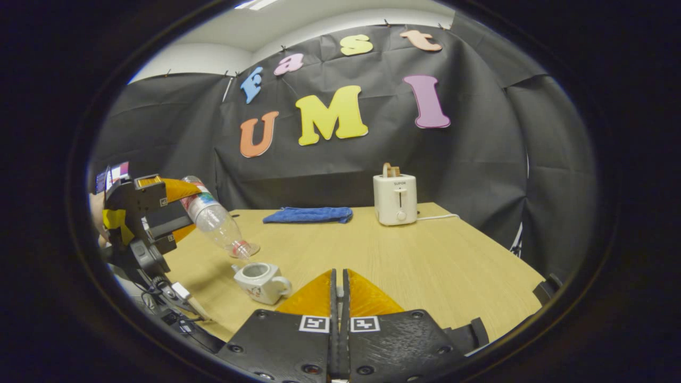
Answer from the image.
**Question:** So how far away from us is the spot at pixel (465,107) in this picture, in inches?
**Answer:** 18.7 inches.

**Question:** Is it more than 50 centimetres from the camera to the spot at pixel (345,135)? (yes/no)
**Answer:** Yes.

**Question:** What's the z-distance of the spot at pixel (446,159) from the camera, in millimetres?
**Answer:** 582 millimetres.

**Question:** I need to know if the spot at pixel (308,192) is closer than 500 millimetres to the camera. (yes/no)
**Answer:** No.

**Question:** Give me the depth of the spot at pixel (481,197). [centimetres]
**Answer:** 53.1 centimetres.

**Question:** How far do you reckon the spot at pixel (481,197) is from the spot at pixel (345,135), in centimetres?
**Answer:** 67.8 centimetres.

